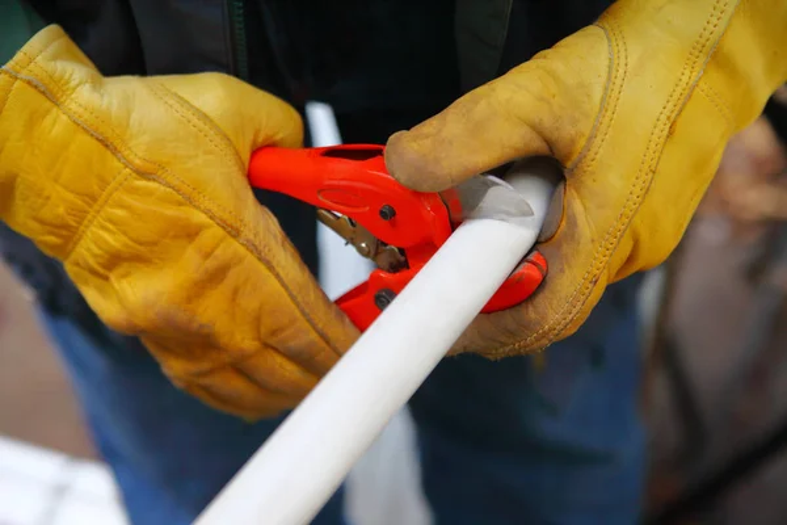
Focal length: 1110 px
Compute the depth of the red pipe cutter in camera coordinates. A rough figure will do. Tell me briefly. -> Estimated at 43 cm.
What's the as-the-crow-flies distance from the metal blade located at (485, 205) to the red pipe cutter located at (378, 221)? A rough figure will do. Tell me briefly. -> Approximately 5 cm.
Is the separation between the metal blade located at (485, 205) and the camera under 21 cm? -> No.
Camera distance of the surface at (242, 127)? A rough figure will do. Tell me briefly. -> Maybe 44 cm.
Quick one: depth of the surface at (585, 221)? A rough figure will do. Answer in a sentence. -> I'd say 42 cm.
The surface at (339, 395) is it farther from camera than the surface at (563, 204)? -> No.
